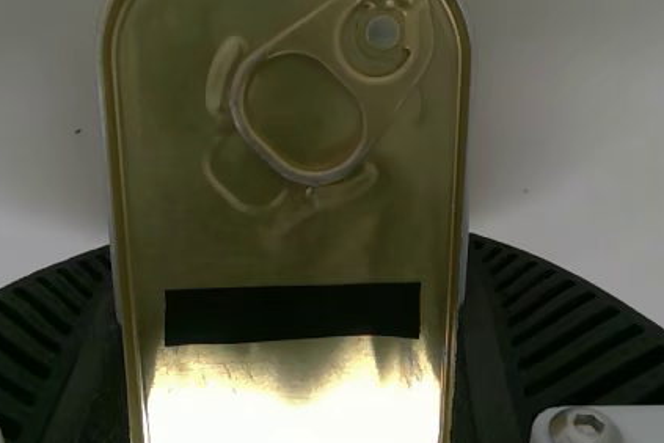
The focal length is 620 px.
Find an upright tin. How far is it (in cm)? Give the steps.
Location: (297, 228)
Edges: (113, 237), (463, 237)
Size in pixels = 463 − 113 = 350 px
Physical size ≈ 5.4 cm
Distance = focal length × physical size / size in pixels = 620 × 5.4 / 350 = 9.6 cm
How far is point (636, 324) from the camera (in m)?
0.088
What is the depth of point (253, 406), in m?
0.099
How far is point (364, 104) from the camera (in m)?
0.093
